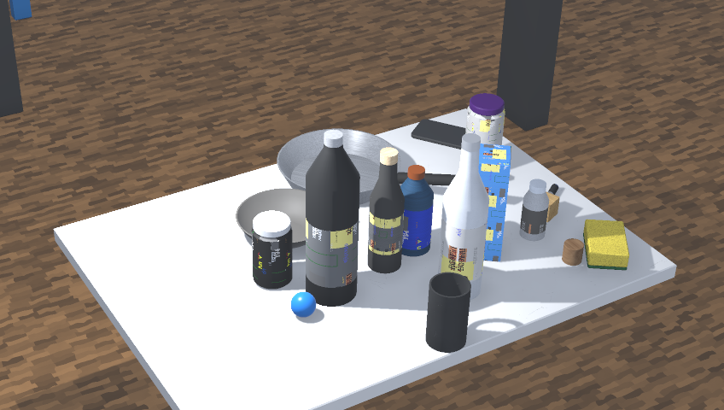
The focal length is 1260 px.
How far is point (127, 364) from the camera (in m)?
2.93
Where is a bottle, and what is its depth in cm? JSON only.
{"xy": [386, 217], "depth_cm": 214.2}
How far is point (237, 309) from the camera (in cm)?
211.5
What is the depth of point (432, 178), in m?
2.37
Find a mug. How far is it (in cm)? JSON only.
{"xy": [447, 312], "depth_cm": 199.0}
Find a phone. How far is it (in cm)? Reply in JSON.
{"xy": [439, 133], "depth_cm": 259.9}
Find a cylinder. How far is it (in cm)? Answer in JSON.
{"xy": [573, 252], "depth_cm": 222.5}
